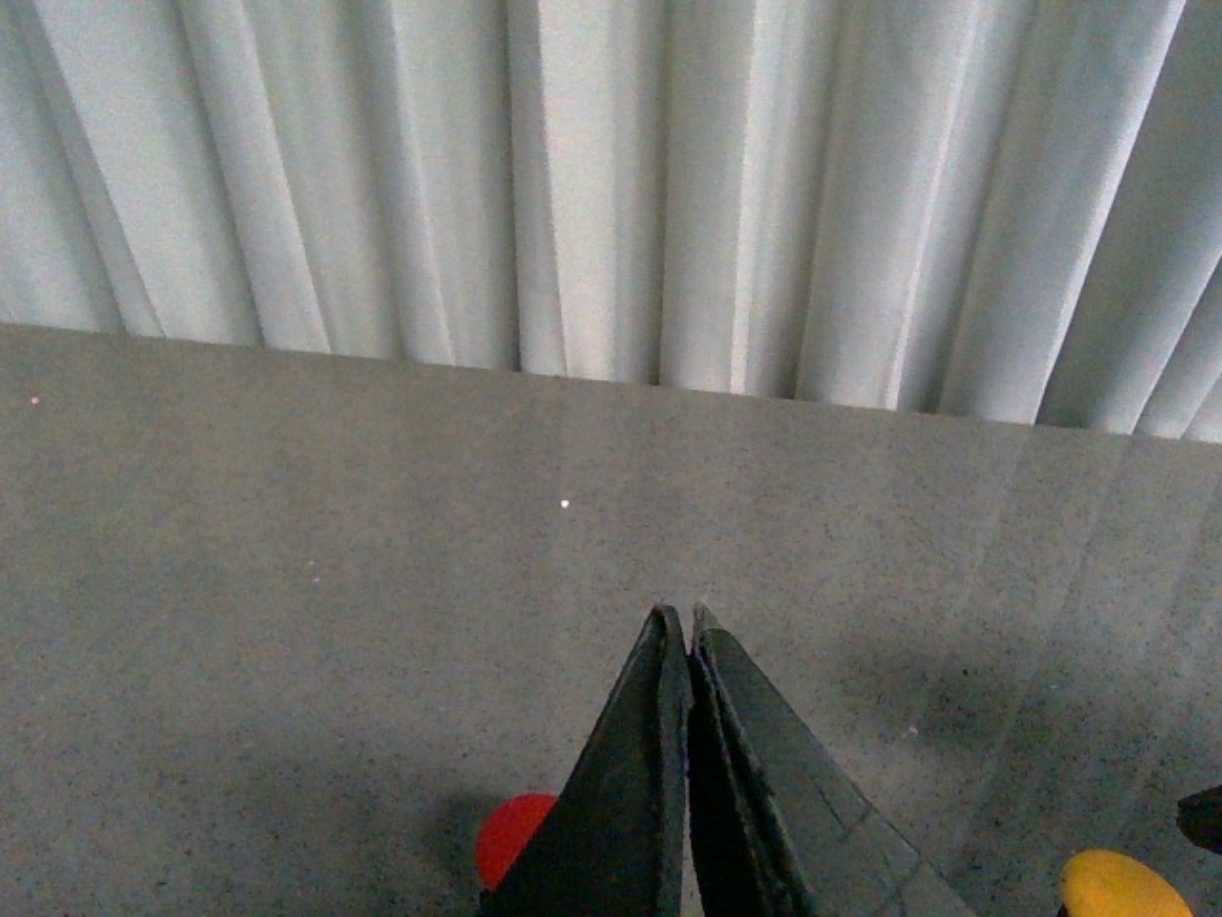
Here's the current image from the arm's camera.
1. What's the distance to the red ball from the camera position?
26.0cm
